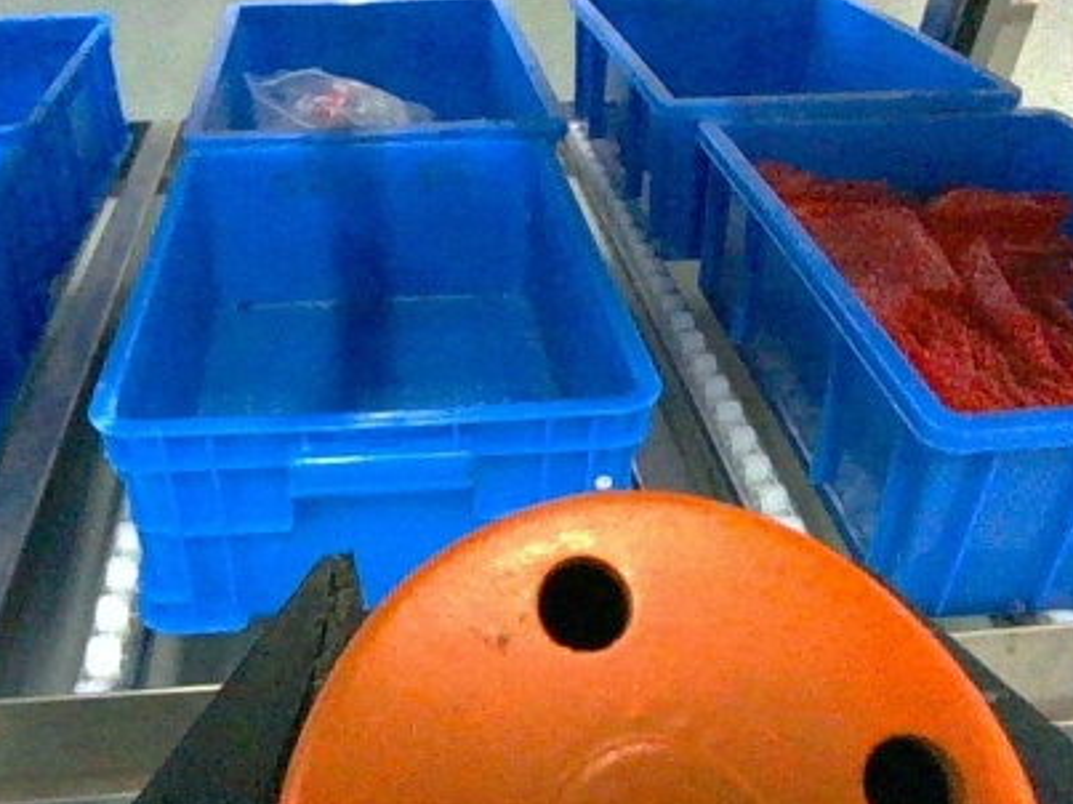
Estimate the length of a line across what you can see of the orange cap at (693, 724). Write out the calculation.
True span ≈ 4.4 cm
Edge pixels: (302, 724), (999, 724)
Span in the image = 999 - 302 = 697 px
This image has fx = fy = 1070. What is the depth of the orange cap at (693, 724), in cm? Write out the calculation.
Distance from the camera = focal length × true span / span in the image = 1070 × 4.4 / 697 = 6.8 cm
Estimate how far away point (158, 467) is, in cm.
59.2
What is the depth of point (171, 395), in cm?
77.3
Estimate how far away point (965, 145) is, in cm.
101.7
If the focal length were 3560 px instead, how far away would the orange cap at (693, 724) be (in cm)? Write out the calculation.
Distance from the camera = focal length × true span / span in the image = 3560 × 4.4 / 697 = 22.5 cm
